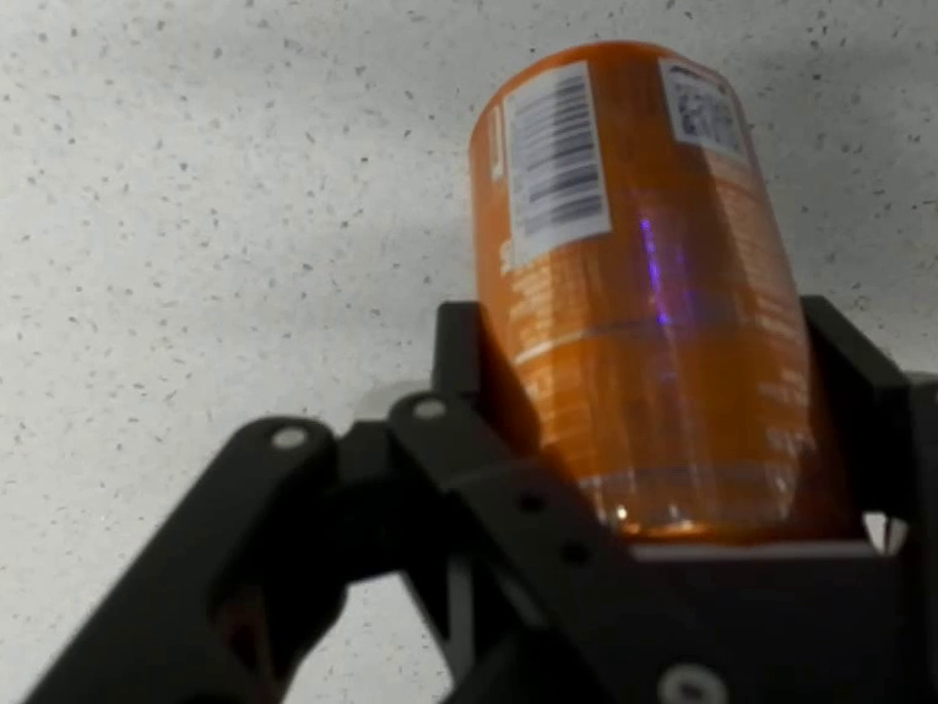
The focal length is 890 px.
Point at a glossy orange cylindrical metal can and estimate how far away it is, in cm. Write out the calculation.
Location: (644, 286)
Edge pixels: (487, 350), (791, 271)
Apparent span = √((791 − 487)² + (350 − 271)²) = 314 px
Actual span ≈ 5.2 cm
Depth = focal length × actual span ÷ apparent span = 890 × 5.2 ÷ 314 = 14.7 cm
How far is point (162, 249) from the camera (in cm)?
28.3
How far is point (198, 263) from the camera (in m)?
0.286
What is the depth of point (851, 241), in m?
0.296
